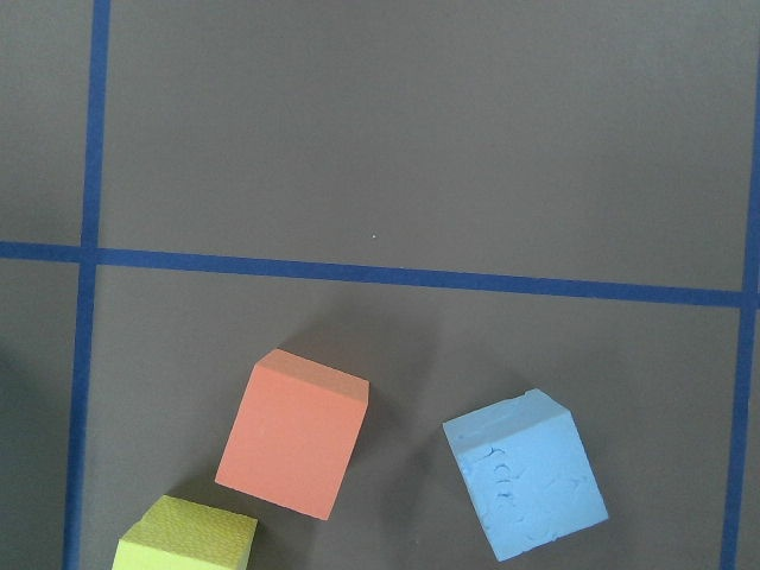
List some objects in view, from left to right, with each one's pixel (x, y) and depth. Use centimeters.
yellow foam cube: [175, 533]; 29.5 cm
orange foam cube: [291, 442]; 27.3 cm
blue foam cube: [523, 462]; 27.8 cm

